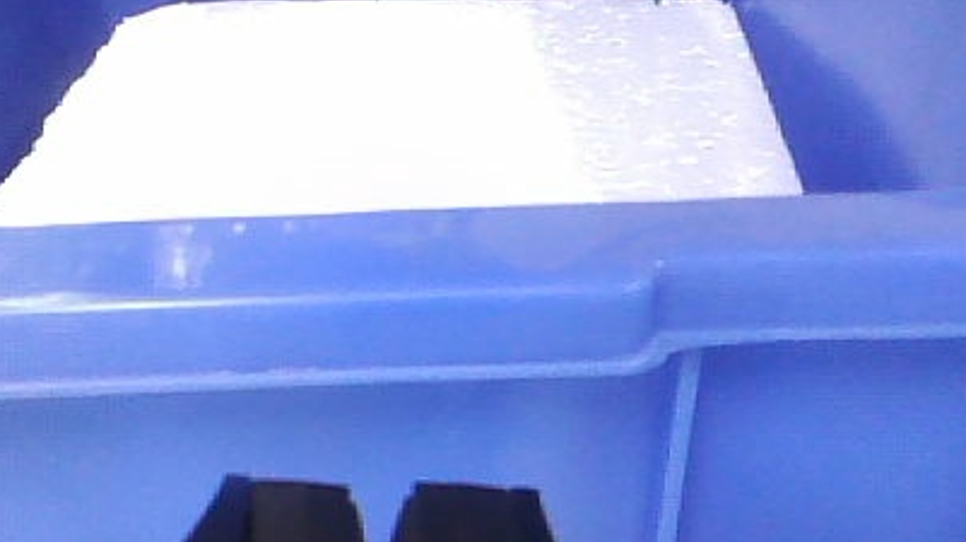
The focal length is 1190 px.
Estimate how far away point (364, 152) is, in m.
0.394
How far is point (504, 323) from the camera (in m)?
0.162
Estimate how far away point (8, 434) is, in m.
0.196
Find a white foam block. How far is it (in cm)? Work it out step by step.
Position in the image: (287, 104)
Edges: (52, 116), (762, 88)
Size in the image = sqrt((762 - 52)^2 + (116 - 88)^2) = 711 px
Physical size: about 26.6 cm
Depth = focal length * physical size / size in the image = 1190 * 26.6 / 711 = 44.5 cm
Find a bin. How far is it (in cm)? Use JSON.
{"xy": [822, 427], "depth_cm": 19.9}
